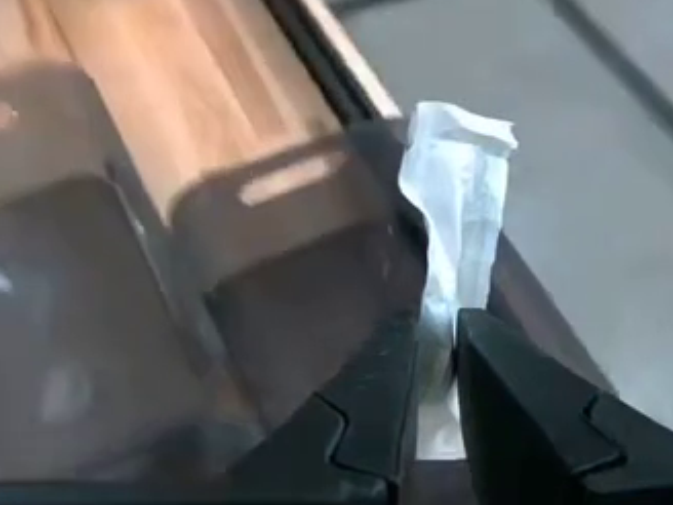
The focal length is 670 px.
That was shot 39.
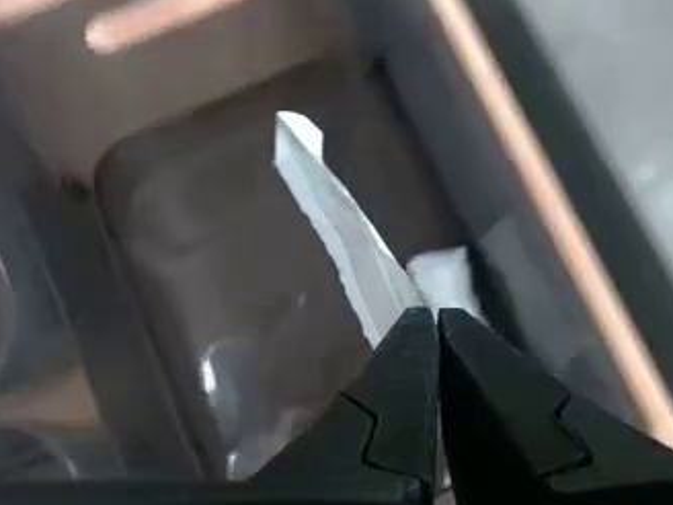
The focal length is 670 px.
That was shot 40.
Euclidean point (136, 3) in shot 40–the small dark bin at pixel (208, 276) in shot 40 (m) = 0.10
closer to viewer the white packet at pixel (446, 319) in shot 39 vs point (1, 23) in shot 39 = white packet at pixel (446, 319) in shot 39
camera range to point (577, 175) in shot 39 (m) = 1.55
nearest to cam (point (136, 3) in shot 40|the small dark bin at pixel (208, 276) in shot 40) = point (136, 3) in shot 40
